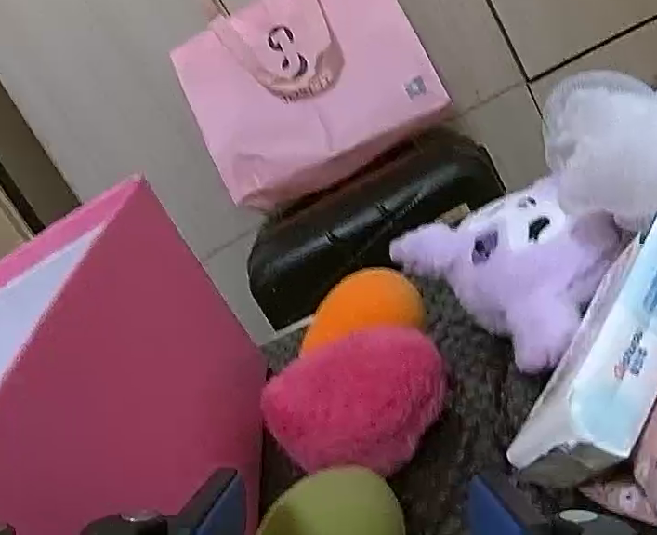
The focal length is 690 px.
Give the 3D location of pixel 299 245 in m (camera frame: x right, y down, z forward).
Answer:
(-0.037, -0.029, 0.885)

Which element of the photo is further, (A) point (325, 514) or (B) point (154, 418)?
(B) point (154, 418)

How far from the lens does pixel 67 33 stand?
3.097 ft

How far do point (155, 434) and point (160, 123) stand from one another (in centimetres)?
87.0

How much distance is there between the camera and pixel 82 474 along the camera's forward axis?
6.21 inches

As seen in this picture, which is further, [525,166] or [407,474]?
[525,166]

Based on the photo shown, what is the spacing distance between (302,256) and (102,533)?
78.2cm

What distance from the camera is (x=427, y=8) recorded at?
0.98 m

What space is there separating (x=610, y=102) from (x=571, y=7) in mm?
915

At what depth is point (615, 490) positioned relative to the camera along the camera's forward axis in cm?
16.0

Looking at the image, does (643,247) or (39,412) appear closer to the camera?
(39,412)

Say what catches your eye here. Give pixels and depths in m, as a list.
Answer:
- white tissue pack (620, 344): 0.162 m
- purple plush (513, 270): 0.233 m
- orange sponge (364, 307): 0.260 m
- fuzzy pink puff (360, 400): 0.216 m
- open pink box (81, 344): 0.188 m

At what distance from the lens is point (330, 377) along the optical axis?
0.23 metres

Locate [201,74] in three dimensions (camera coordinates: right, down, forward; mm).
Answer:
(-174, -265, 917)

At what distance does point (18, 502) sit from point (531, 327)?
158mm

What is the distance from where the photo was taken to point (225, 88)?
0.91 meters

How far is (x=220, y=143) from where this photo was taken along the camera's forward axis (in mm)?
907

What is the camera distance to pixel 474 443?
21.6cm
